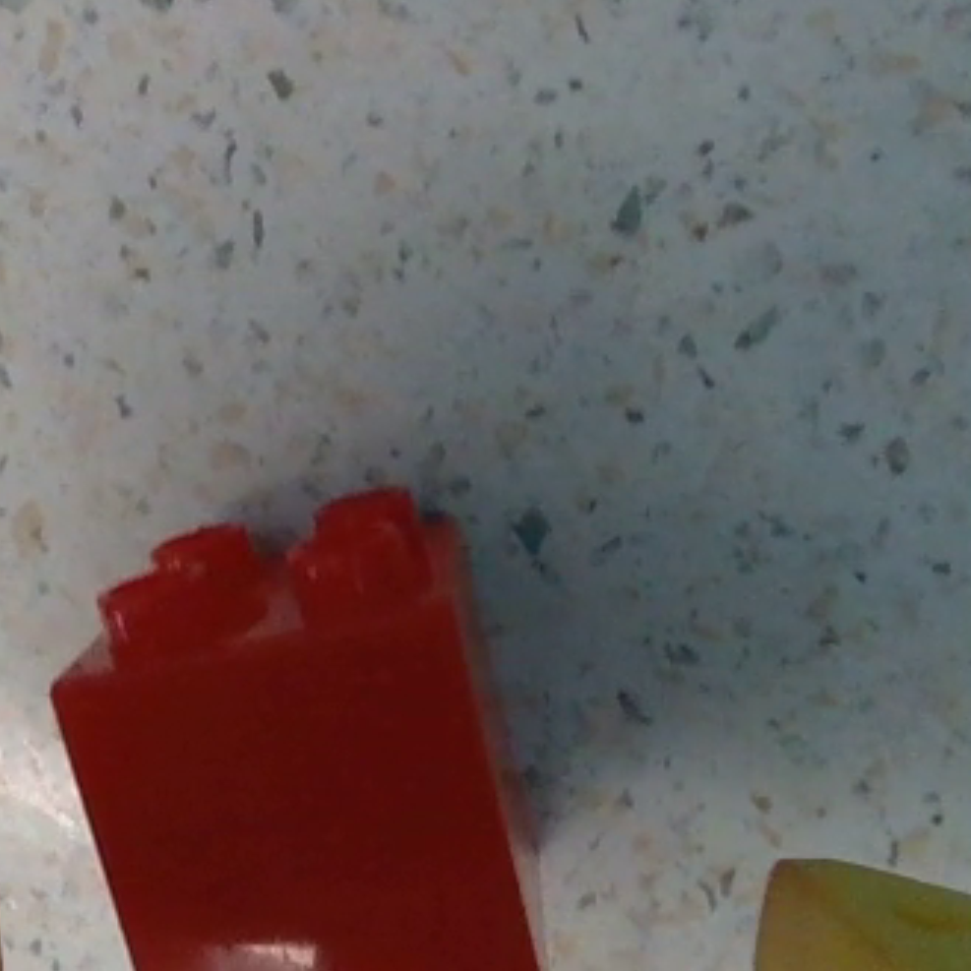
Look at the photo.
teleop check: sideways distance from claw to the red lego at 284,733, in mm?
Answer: 7 millimeters left.
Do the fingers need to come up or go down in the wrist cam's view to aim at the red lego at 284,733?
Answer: Up.
